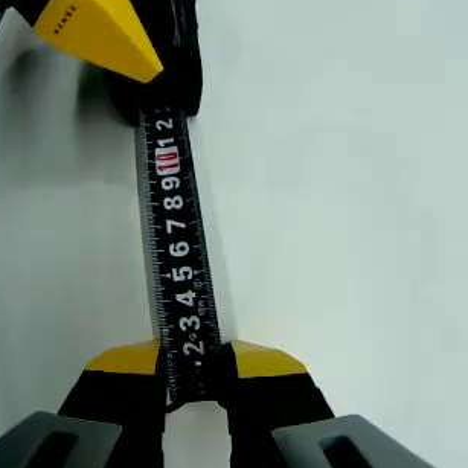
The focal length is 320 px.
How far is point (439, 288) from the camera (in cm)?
12.3
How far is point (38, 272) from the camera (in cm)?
14.2
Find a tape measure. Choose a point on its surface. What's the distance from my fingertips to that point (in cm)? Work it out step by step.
Where the fingertips would meet: pixel (199, 339), depth ≈ 12.5 cm
Tape measure: pixel (179, 269), depth ≈ 12.6 cm
Forward = object depth − fingertip depth = 12.6 − 12.5 = 0.1 cm
Right of the fingertips ≈ -0.8 cm
Down from the fingertips ≈ -3.1 cm
Straight-line distance = √(forward² + right² + down²) = √(0.1² + (-0.8)² + (-3.1)²) = 3.2 cm
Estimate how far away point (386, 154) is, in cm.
15.1
